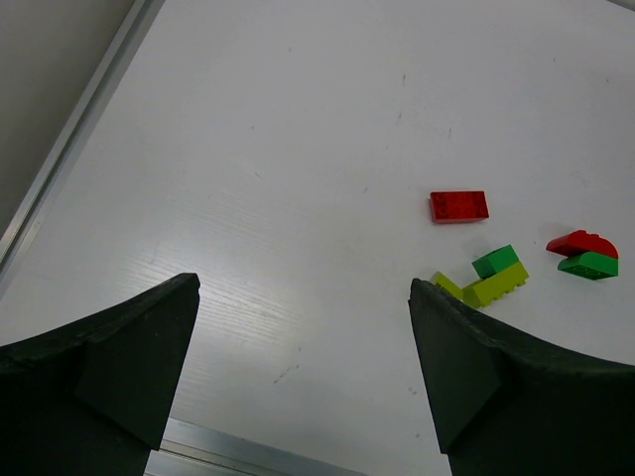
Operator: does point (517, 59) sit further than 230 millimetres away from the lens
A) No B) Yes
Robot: B
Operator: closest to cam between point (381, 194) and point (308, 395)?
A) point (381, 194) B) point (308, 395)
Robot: B
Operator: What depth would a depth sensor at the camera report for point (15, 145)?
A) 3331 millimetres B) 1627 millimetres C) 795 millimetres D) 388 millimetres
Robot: D
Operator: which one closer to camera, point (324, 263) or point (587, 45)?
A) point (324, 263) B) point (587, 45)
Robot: A
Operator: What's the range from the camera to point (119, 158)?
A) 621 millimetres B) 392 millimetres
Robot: B
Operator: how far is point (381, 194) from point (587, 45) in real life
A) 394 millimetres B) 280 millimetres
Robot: A
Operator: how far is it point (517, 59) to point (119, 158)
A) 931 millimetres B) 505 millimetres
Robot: B
